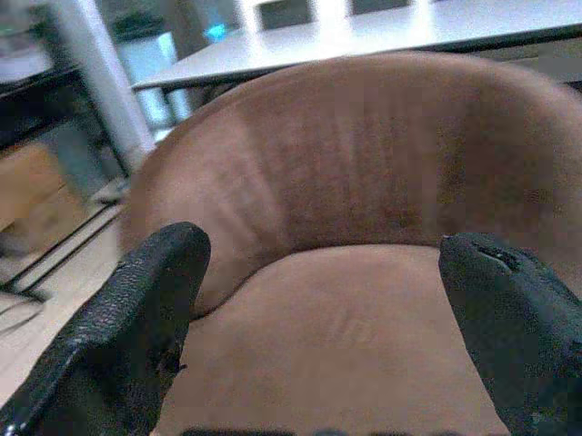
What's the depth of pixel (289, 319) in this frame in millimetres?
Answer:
642 mm
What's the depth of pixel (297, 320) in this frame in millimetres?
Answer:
637 mm
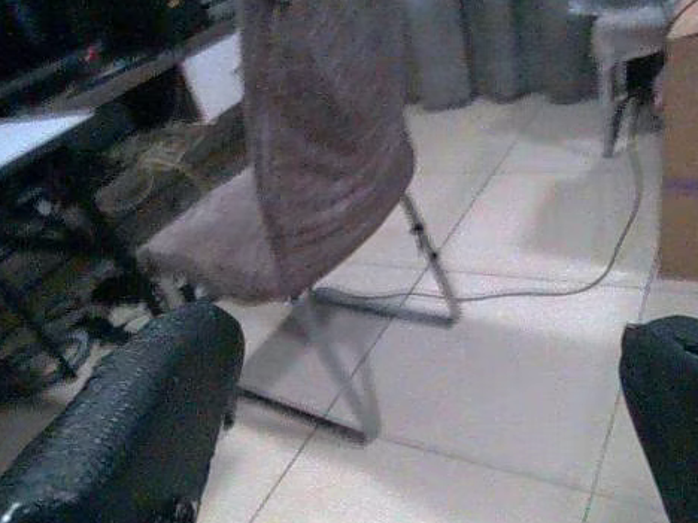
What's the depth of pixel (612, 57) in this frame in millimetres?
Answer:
1537 mm
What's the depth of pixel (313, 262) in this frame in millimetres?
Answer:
934 mm
